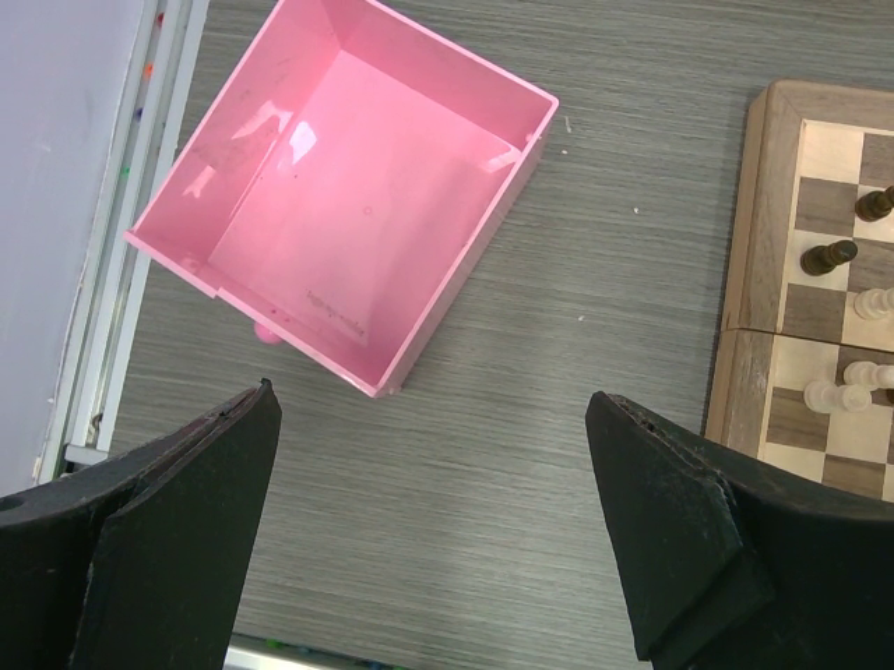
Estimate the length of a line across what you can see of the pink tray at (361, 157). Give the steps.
Physical size ≈ 16.3 cm
Opposite edges: (256, 321), (434, 34)
Size in pixels = √((434 − 256)² + (321 − 34)²) = 338 px
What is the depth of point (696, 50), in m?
0.329
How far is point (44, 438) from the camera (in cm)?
37.7
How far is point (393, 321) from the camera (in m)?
0.324
